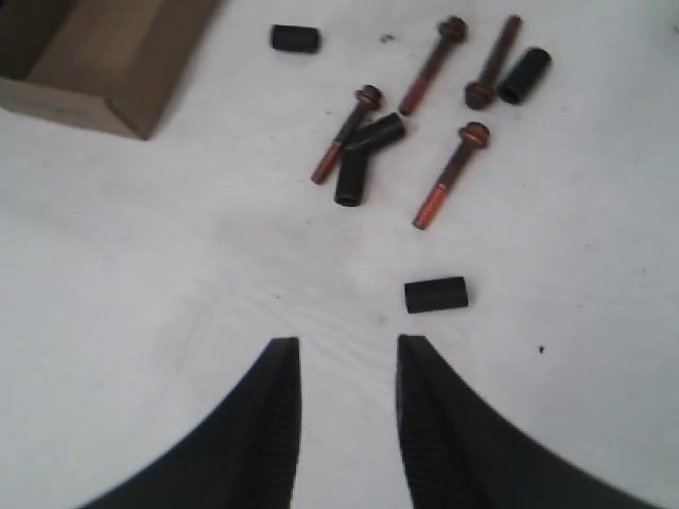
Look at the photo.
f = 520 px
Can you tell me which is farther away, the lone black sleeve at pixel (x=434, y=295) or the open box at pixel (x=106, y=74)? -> The open box
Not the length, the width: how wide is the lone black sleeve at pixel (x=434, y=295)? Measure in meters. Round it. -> Approximately 0.02 meters
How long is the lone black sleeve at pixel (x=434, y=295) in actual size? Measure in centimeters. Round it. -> Approximately 3 centimeters
